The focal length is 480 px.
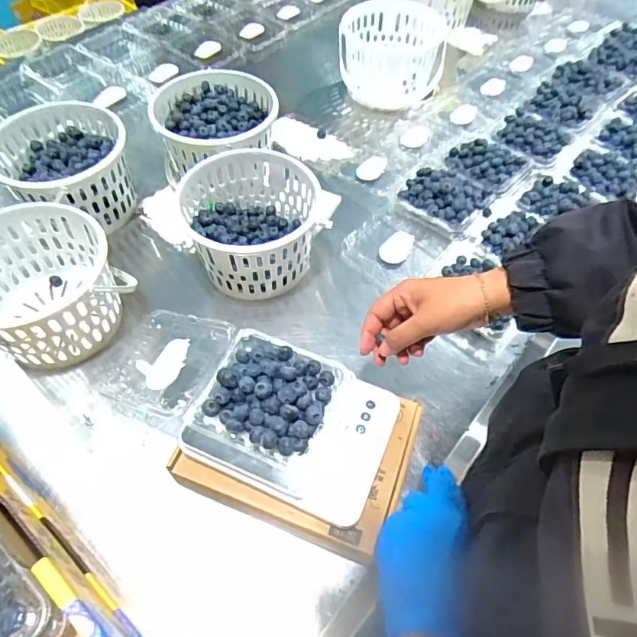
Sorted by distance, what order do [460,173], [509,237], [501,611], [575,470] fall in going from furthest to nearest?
[460,173]
[509,237]
[501,611]
[575,470]

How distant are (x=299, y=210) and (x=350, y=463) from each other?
366 millimetres

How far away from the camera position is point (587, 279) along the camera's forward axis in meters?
0.369

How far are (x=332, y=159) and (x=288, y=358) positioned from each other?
0.478 m

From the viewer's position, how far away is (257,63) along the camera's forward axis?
131.5cm

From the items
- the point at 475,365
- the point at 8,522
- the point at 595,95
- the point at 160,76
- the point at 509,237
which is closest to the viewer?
the point at 8,522

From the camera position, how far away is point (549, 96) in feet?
2.910

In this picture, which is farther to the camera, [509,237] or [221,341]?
[509,237]

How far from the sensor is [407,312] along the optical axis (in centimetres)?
46.0

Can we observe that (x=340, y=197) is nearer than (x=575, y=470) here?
No

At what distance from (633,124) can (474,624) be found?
0.905 metres

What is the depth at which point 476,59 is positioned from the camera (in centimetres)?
105.0

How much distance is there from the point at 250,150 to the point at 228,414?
0.367m

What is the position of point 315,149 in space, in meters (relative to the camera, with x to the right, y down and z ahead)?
(-0.006, -0.294, 0.833)

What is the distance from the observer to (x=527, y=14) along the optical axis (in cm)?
116.5

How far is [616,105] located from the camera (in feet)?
2.915

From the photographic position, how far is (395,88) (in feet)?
2.871

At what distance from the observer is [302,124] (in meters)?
0.861

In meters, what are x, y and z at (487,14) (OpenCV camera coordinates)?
(0.412, -0.741, 1.167)

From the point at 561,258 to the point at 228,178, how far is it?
44.1 cm

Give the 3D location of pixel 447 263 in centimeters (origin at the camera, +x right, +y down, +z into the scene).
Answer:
(17.9, -7.6, 66.5)

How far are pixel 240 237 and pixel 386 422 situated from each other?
311 mm

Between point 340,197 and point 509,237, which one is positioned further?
point 340,197
